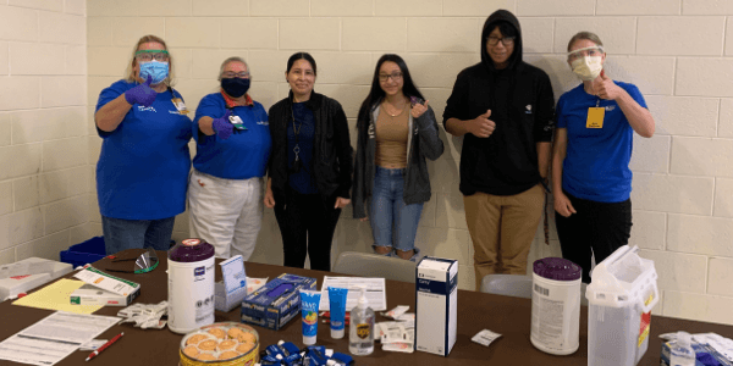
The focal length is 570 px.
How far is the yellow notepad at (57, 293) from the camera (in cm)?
192.6
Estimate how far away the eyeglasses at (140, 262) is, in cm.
219.9
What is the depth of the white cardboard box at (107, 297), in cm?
188.2
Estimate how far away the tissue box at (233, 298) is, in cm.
184.9
